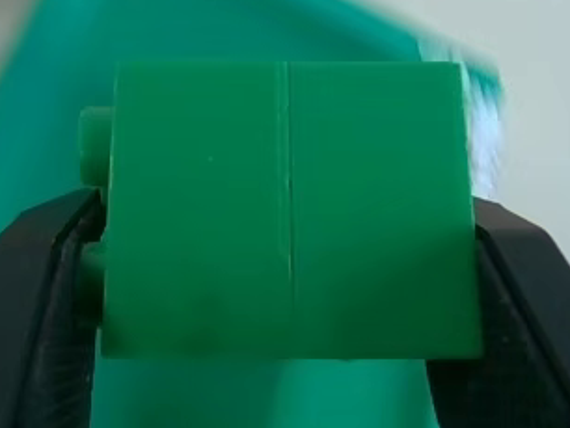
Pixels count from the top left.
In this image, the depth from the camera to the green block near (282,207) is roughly 8 centimeters.
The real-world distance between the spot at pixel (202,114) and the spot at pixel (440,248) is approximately 3 centimeters.
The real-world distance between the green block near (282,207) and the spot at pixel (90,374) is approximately 3 centimeters.
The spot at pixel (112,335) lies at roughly 8 centimeters from the camera.
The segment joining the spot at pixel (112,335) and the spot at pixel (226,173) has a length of 2 centimeters.
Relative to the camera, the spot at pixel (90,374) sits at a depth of 9 centimeters.
